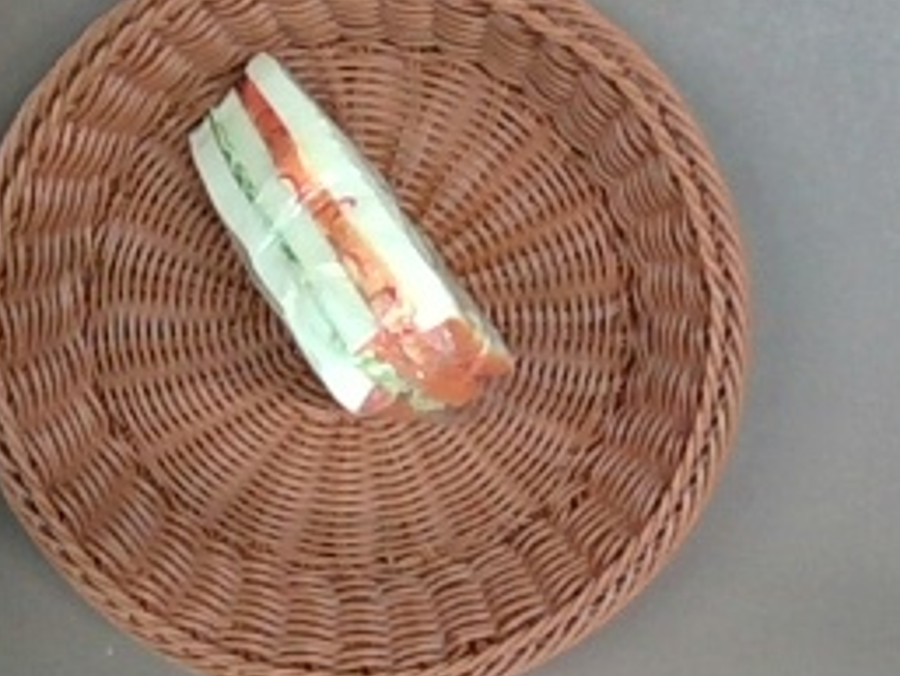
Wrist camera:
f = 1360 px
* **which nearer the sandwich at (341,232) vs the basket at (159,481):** the sandwich
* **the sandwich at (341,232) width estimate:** 54mm
